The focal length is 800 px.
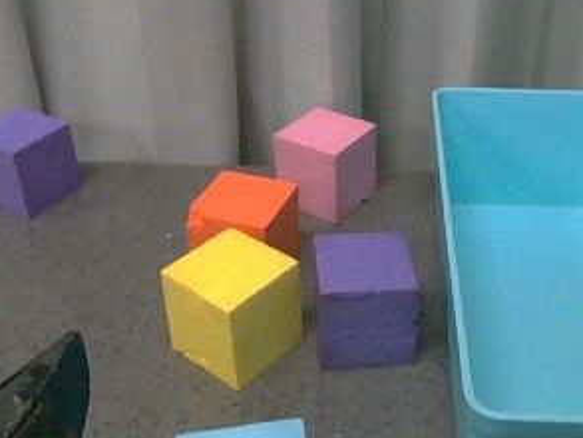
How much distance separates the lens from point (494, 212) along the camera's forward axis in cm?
62.9

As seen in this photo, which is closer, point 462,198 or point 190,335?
point 190,335

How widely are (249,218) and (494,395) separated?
0.189 meters

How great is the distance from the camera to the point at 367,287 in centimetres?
46.0

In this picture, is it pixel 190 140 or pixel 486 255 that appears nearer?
pixel 486 255

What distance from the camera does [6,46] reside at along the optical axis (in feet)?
2.208

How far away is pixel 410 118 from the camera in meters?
0.713

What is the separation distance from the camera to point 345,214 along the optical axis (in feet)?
2.094

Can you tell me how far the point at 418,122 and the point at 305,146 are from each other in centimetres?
14.6

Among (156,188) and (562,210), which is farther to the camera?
(156,188)

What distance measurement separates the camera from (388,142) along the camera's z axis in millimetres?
731

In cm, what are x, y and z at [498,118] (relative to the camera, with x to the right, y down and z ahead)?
(16.1, -7.8, 60.4)

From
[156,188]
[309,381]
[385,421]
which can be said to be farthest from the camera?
[156,188]

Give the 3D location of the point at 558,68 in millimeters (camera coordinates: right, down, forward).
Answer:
(239, -134, 691)

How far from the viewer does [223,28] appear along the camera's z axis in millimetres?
667

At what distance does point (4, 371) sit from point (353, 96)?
35.2 cm

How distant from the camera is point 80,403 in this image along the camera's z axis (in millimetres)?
102

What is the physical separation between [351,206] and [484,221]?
0.350ft

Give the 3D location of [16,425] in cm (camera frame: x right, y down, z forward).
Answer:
(-2.8, 2.1, 8.4)

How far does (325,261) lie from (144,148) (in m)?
0.303

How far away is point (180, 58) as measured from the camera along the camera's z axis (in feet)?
2.179

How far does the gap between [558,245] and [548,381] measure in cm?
14.7

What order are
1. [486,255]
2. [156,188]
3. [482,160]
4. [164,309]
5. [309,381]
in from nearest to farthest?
1. [309,381]
2. [164,309]
3. [486,255]
4. [482,160]
5. [156,188]
